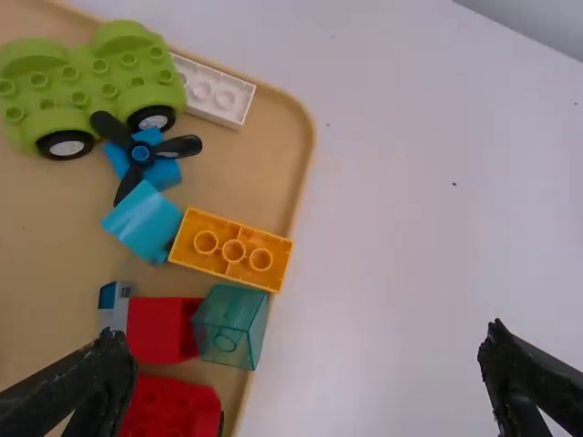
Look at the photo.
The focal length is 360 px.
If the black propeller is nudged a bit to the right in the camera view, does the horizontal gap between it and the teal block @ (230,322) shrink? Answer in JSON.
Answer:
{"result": "yes"}
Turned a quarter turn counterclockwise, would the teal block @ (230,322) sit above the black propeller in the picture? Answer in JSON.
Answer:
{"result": "yes"}
